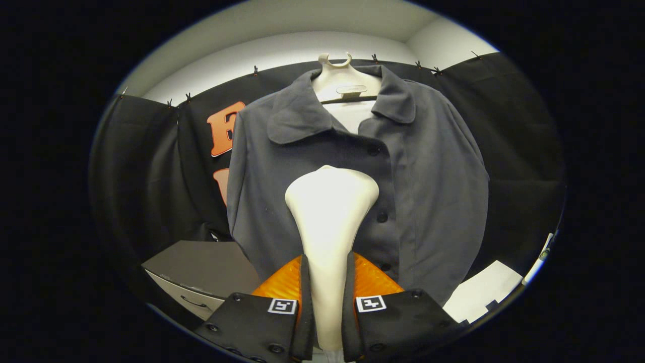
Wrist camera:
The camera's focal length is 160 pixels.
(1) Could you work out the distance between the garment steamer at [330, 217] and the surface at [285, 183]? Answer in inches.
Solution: Straight line: 3.5 in.
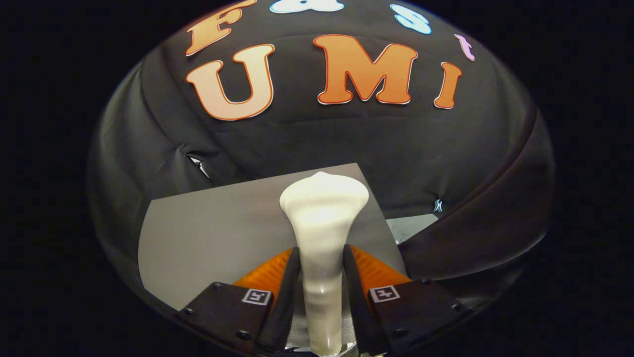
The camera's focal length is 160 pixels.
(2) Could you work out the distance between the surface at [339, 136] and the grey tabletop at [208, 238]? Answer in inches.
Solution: Straight line: 25.1 in.
